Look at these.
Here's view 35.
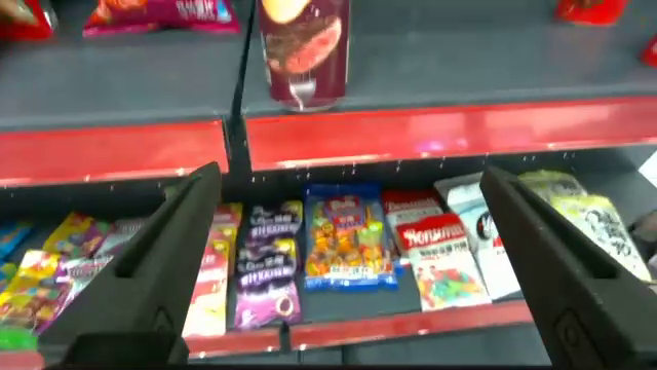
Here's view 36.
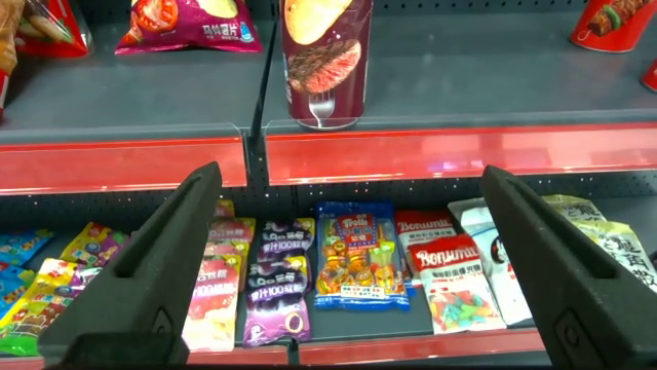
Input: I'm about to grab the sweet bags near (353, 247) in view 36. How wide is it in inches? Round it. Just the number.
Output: 6
